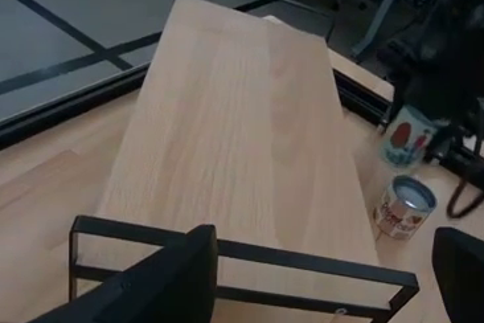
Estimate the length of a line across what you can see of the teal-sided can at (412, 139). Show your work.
Physical span ≈ 5.3 cm
Edge pixels: (392, 123), (424, 148)
Apparent span = √((424 − 392)² + (148 − 123)²) = 41 px
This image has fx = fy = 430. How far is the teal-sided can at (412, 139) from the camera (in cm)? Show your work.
Distance from the camera = focal length × physical span / apparent span = 430 × 5.3 / 41 = 55.6 cm
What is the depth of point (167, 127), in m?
0.343
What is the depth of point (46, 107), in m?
0.496
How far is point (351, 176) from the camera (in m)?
0.379
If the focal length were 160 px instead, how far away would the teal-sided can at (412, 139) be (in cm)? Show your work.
Distance from the camera = focal length × physical span / apparent span = 160 × 5.3 / 41 = 20.7 cm
